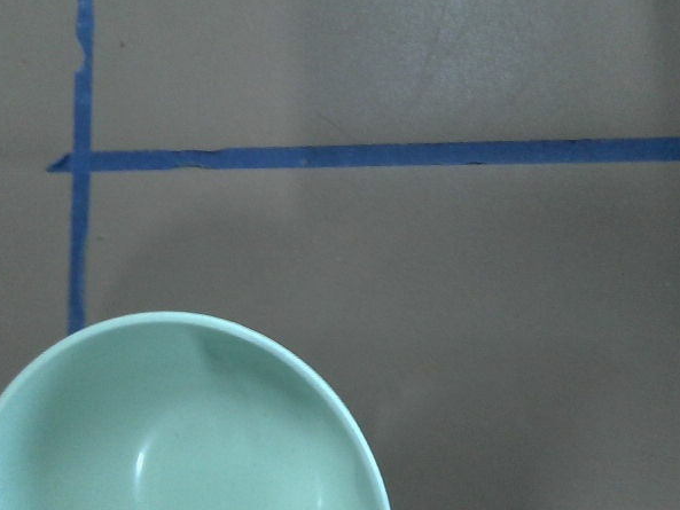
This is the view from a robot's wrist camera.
- Which is the more faraway one, pixel <459, 232> or pixel <78, 469>?
= pixel <459, 232>
- What's the distance to pixel <306, 336> from the camera position in cm? Just the number.
= 24
- Estimate depth: pixel <60, 276>. Give it in cm. Just the number.
= 26
- How far is pixel <334, 230> from where the picture was taken in cm? Just the number.
= 24
- Distance from pixel <60, 276> to pixel <361, 92> in cm? Just the number.
= 17
- What distance separates pixel <361, 92> from the camera in cm? Just the number.
= 24
